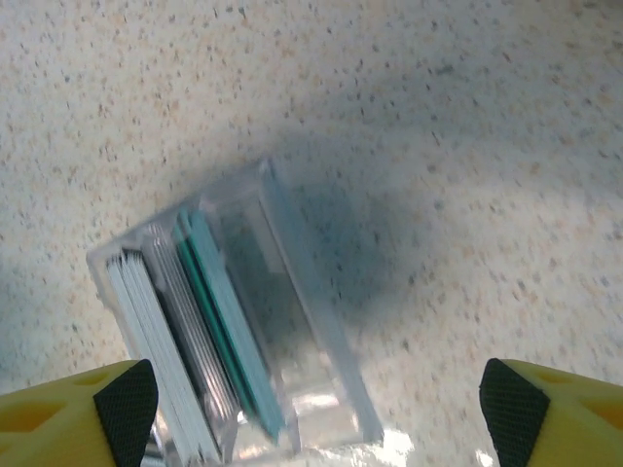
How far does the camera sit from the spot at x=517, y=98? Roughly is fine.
17 centimetres
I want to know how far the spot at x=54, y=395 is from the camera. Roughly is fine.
7 centimetres
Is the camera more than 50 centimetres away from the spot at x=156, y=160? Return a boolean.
False
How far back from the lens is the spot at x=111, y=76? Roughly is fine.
21 centimetres
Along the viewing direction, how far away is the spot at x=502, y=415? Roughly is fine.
8 centimetres
